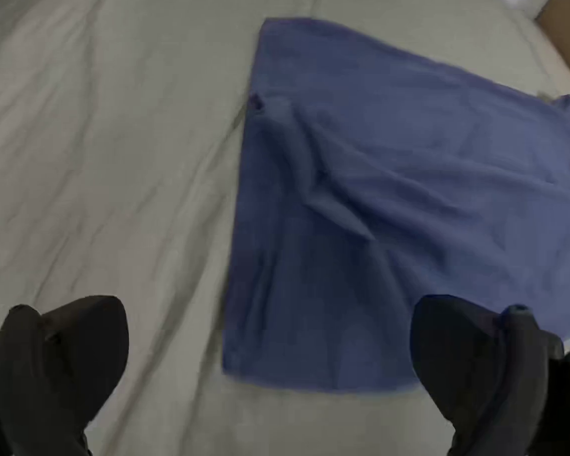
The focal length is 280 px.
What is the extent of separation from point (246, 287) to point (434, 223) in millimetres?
134

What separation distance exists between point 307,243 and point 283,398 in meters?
0.09

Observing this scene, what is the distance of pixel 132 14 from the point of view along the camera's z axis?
0.663 ft

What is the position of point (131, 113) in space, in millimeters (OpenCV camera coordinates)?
(-110, -77, 170)

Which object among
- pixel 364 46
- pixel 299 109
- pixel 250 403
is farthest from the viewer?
pixel 364 46

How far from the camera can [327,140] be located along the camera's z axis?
190 mm

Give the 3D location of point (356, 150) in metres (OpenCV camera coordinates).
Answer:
(0.051, -0.053, 0.190)

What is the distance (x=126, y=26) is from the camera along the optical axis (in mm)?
195

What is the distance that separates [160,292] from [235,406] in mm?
72

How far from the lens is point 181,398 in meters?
0.13

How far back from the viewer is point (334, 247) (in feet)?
0.55

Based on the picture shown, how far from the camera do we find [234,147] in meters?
0.18

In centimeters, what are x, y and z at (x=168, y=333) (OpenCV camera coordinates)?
(-5.9, 5.7, 13.6)

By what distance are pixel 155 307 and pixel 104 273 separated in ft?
0.12

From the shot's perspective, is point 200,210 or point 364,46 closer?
point 200,210

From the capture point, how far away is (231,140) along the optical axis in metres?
0.18

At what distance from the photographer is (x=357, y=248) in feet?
0.56

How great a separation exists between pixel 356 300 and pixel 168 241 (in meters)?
0.11

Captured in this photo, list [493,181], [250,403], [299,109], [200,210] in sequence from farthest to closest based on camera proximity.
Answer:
[493,181]
[299,109]
[200,210]
[250,403]

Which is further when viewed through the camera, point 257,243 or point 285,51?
point 285,51

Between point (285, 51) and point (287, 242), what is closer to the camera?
point (287, 242)

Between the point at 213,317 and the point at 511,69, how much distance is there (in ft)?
1.74

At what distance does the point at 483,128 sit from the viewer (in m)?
0.24
